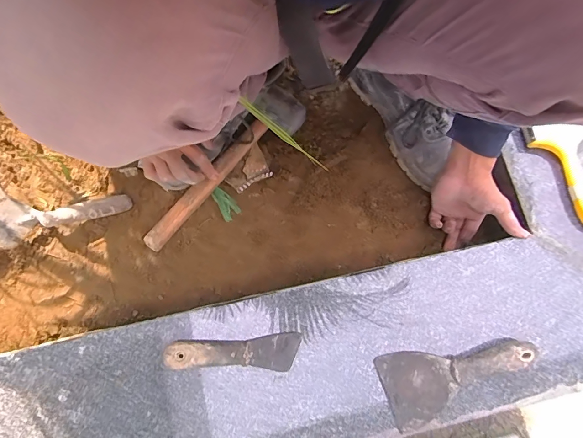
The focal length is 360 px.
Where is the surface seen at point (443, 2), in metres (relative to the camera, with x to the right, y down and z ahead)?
(0.115, -0.165, 0.281)

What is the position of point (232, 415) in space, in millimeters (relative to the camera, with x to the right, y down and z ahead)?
(-76, 251, 457)

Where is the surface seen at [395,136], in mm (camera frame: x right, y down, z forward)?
(169, -134, 600)

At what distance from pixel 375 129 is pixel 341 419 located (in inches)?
17.96

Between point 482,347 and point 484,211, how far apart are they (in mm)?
190

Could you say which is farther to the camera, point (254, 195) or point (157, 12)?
point (254, 195)

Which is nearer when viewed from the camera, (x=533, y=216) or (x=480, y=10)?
(x=480, y=10)

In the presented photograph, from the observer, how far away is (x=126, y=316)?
556 millimetres

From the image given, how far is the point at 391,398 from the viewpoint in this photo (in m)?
0.476

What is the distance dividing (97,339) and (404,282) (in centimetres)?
41.6

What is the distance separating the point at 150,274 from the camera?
0.569 meters

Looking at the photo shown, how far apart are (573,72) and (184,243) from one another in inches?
20.05

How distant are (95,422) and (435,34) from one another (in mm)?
562

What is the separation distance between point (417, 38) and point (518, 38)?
0.094 metres

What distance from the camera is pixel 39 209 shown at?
580 mm

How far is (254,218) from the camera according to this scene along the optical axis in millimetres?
593

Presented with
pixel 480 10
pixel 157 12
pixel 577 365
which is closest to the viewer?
pixel 157 12

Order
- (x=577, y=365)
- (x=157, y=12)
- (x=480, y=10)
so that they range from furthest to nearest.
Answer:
1. (x=577, y=365)
2. (x=480, y=10)
3. (x=157, y=12)

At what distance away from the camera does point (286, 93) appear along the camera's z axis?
1.923ft

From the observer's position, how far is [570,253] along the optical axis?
0.535m

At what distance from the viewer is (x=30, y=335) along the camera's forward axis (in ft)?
1.778

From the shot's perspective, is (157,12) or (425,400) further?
(425,400)

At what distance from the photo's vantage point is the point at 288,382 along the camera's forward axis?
1.539 feet
